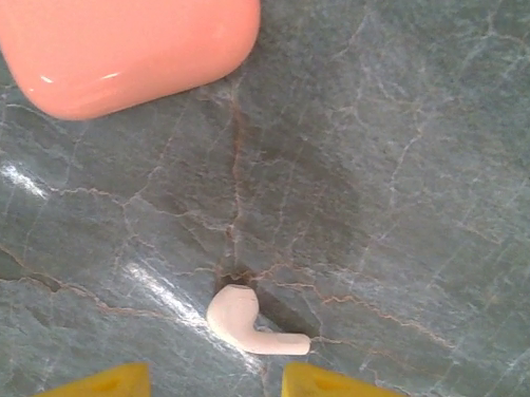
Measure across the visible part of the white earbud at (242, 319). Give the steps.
True size ≈ 2.7 cm
Endpoints: (215, 297), (284, 354)
Size in the image = √((284 − 215)² + (354 − 297)²) = 89 px
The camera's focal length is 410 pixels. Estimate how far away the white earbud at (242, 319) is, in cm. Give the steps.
Distance from the camera = focal length × true size ÷ size in the image = 410 × 2.7 ÷ 89 = 12.4 cm
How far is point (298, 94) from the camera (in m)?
0.104
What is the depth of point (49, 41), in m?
0.088
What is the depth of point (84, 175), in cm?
11.9
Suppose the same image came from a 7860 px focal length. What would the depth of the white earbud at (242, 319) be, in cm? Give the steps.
Distance from the camera = focal length × true size ÷ size in the image = 7860 × 2.7 ÷ 89 = 238.4 cm
